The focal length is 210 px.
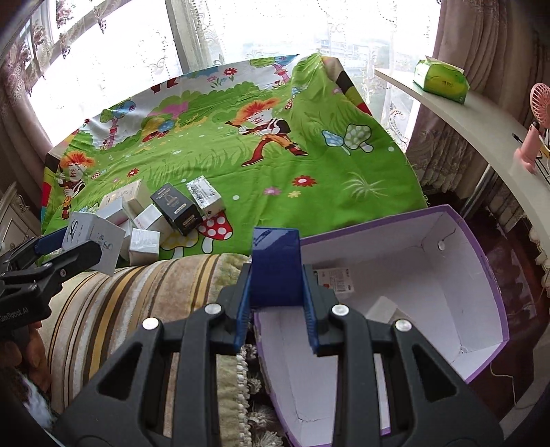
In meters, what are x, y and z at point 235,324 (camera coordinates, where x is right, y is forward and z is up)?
(-0.016, 0.072, -0.042)

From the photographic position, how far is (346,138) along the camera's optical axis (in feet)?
1.184

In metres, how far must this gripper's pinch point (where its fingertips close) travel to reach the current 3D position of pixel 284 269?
0.018

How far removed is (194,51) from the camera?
20.37 inches

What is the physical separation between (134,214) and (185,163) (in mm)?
159

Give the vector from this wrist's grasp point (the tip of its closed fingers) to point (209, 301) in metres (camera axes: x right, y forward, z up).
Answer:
(-0.061, 0.039, -0.040)

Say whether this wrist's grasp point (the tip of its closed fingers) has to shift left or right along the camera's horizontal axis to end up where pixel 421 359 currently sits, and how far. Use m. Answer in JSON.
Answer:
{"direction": "right", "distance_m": 0.049}

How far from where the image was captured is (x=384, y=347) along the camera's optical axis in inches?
2.41

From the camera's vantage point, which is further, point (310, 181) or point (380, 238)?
point (310, 181)

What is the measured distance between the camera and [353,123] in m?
0.345

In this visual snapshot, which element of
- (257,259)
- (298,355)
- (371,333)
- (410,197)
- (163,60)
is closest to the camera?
(371,333)

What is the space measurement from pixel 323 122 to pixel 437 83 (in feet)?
1.059

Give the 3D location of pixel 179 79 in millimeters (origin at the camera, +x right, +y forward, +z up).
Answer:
(-330, 550, 452)

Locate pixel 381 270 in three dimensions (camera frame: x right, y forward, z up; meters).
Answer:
(0.174, 0.316, -0.095)

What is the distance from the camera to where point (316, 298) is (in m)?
0.089

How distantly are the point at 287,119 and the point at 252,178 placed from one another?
202 mm

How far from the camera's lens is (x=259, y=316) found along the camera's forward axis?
198 millimetres

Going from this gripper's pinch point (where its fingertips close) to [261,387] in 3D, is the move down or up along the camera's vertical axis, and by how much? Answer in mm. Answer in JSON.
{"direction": "down", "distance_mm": 125}

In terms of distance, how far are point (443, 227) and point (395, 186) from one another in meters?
0.114

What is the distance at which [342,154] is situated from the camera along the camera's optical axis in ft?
1.064

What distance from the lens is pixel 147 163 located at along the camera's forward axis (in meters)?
0.433

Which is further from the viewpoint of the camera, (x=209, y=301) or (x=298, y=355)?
(x=298, y=355)

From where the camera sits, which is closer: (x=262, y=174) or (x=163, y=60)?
(x=262, y=174)

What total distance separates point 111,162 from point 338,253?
0.665m

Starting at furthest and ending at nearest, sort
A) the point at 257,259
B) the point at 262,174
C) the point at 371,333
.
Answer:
1. the point at 262,174
2. the point at 257,259
3. the point at 371,333

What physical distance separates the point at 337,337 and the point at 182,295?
0.468 ft

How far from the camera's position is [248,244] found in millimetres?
261
